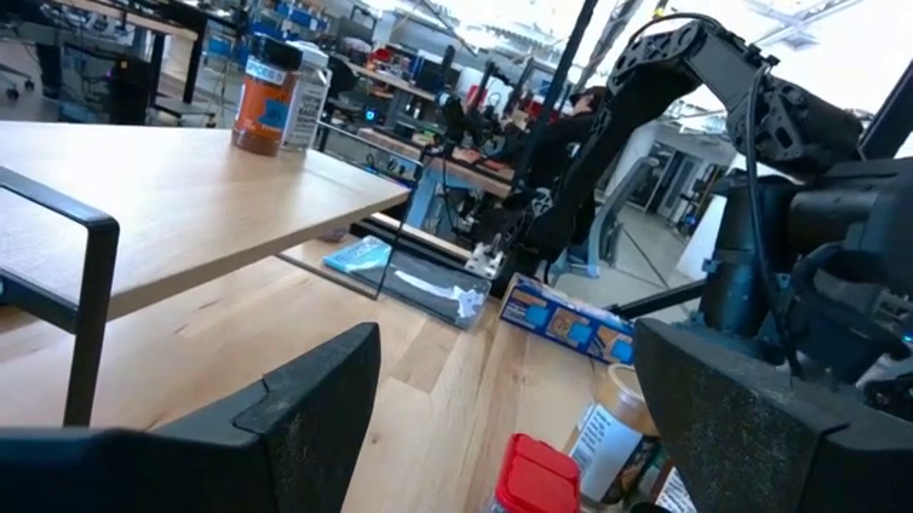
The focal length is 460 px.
Q: Across and up/down, how far is the black lid at column 271, row 50 from where the TCP is pointing (centimetres)? Answer in a sentence.
A: Centering the claw on the black lid at column 271, row 50 means moving it 17.9 cm to the left and 9.2 cm up.
Q: In this picture, how far from the camera is the black lid at column 271, row 50 (centimetres)? Answer in a sentence.
A: The black lid at column 271, row 50 has a depth from the camera of 41.0 cm.
